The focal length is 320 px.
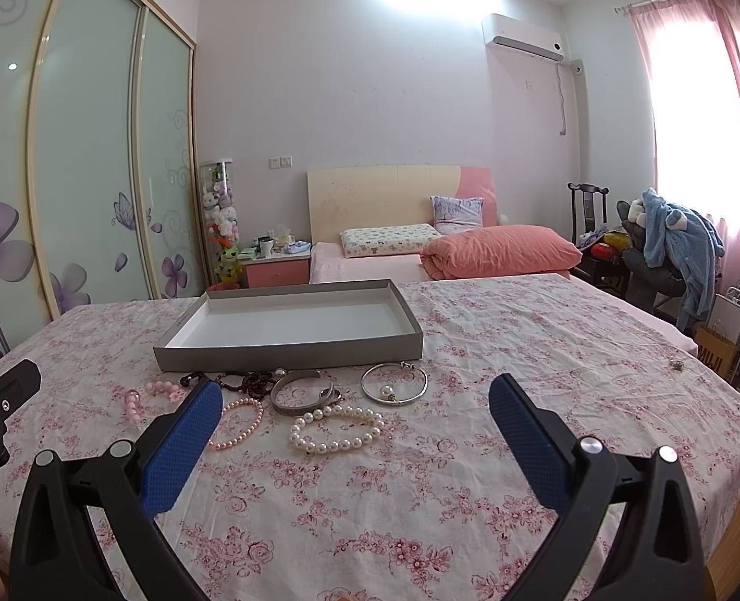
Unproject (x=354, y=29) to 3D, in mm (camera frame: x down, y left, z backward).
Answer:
(-2126, 95, -1868)

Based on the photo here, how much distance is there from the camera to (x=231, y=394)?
1.012 ft

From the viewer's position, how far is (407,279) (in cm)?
157.7

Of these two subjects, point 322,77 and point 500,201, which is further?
point 500,201

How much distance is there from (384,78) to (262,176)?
122.6cm

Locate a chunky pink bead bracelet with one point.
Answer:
(136, 406)

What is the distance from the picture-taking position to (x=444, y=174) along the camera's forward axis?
91.67 inches

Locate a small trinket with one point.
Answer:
[677, 364]

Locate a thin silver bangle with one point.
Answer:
(393, 384)

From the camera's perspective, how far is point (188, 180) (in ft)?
6.54

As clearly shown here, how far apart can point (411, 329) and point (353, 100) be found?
2297mm

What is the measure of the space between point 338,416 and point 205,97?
2.64 metres

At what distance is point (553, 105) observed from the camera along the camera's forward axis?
2.28 metres

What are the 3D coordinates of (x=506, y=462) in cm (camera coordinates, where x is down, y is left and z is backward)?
(12.8, -10.8, -21.4)

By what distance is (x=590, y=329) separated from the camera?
0.40 meters

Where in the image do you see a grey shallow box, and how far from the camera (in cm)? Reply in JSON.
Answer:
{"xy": [284, 353], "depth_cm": 34.2}

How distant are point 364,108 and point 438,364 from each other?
2345 mm

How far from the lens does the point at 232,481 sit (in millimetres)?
202

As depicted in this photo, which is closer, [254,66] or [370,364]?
[370,364]

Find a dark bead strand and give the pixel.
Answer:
(248, 384)

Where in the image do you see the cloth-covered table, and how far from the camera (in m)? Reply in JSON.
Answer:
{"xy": [513, 364], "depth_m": 0.343}

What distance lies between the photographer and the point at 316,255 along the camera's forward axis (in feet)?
6.77
